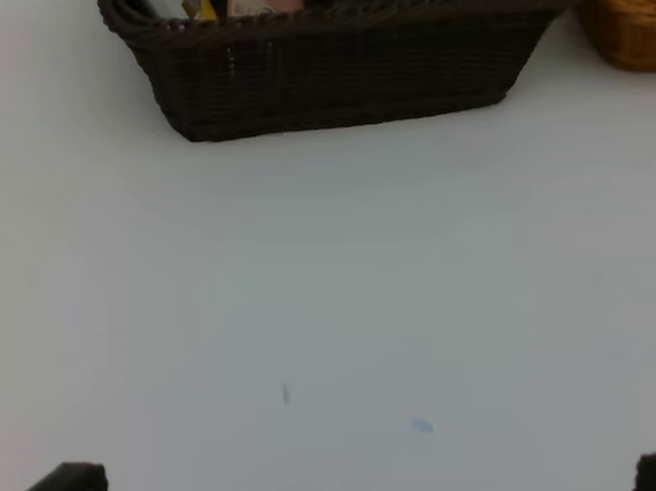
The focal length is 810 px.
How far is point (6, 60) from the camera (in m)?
0.468
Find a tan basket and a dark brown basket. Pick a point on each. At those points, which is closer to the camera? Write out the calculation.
Tan basket: at (639, 22), depth: about 44.1 cm
Dark brown basket: at (383, 58), depth: about 39.7 cm
Comparison: 39.7 < 44.1
Answer: dark brown basket
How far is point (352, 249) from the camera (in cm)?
39.0
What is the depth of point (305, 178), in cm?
42.0
